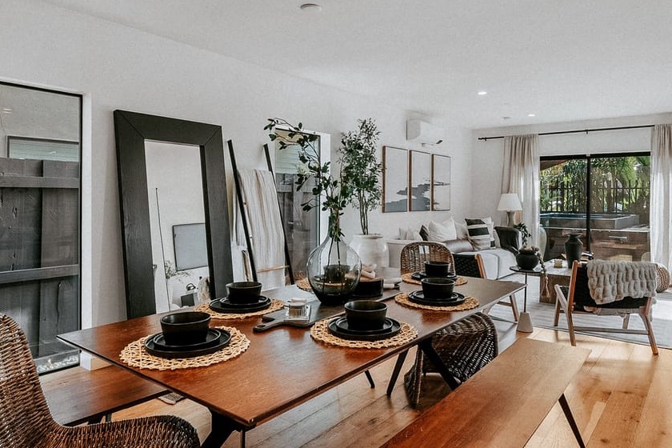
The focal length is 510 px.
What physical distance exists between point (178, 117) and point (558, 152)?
608 cm

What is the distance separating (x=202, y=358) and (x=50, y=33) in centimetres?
276

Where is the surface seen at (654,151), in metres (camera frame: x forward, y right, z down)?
(6.92, 4.41, -1.02)

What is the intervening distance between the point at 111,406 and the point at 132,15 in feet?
8.63

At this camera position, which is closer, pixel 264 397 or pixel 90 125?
pixel 264 397

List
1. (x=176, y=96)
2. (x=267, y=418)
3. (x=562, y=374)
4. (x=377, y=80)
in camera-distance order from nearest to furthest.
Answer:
1. (x=267, y=418)
2. (x=562, y=374)
3. (x=176, y=96)
4. (x=377, y=80)

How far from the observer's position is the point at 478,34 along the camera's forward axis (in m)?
3.69

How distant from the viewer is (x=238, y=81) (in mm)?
4431

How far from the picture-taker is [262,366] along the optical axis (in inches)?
57.8

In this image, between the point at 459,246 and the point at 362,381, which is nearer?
the point at 362,381

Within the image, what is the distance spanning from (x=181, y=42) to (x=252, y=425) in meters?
3.55

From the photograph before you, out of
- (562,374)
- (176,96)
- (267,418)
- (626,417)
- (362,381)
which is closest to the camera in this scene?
(267,418)

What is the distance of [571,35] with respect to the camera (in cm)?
366

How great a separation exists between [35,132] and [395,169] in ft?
14.1

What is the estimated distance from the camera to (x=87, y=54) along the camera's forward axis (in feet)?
11.2

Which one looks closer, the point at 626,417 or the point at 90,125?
the point at 626,417

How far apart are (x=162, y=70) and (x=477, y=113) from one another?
462cm

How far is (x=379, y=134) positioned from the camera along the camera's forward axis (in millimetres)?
6275

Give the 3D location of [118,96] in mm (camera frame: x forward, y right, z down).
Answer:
(3612, -1538, -911)

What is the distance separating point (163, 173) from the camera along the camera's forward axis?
3823 mm

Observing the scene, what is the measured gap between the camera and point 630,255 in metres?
7.26

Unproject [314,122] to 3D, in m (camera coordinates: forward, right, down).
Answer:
(5.28, -0.22, -1.07)

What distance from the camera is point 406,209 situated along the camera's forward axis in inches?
271
